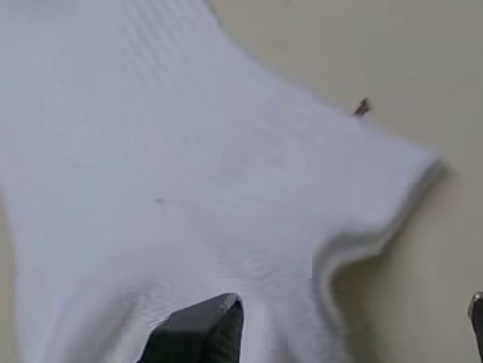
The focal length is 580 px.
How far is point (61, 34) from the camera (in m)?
0.173
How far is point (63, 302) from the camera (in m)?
0.133
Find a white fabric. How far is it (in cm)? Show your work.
Position in the image: (171, 176)
Opposite edges: (19, 342), (241, 49)
Size in pixels = √((241 - 19)² + (342 - 49)²) = 368 px
Real size ≈ 9.1 cm
Distance = focal length × real size / size in pixels = 580 × 9.1 / 368 = 14.3 cm
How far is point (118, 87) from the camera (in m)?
0.158
